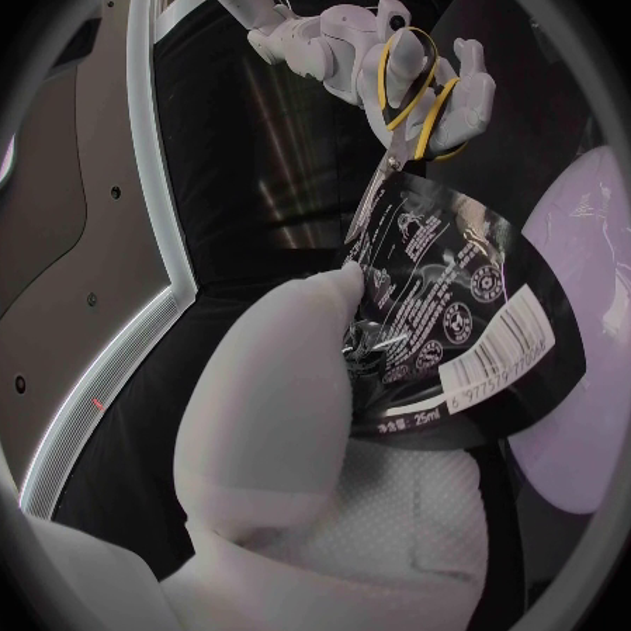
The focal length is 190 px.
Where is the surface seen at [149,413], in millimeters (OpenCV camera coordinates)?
(-810, 388, 674)

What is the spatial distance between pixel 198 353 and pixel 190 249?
0.76 meters

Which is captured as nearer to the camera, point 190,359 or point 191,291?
point 190,359

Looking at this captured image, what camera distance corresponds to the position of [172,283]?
1.17 meters

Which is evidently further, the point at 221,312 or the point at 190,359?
the point at 221,312

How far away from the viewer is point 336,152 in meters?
0.87

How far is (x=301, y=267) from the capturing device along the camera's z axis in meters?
1.23

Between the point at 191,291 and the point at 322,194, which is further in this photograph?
the point at 191,291

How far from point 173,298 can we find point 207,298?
0.894ft

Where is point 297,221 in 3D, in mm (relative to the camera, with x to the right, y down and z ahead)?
(-110, -454, 1087)

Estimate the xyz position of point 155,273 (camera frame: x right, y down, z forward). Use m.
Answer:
(-1.106, -0.234, 1.028)

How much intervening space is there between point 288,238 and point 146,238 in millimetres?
981

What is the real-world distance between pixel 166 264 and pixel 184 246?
19.8 centimetres

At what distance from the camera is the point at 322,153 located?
2.912 ft

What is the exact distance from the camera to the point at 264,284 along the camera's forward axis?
1.28m

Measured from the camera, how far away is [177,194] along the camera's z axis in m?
1.09

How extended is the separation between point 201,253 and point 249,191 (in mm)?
586

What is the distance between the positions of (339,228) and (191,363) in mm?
1040

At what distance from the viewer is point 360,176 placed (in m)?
0.91

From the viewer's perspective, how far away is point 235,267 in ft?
4.25

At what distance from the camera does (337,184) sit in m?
0.96
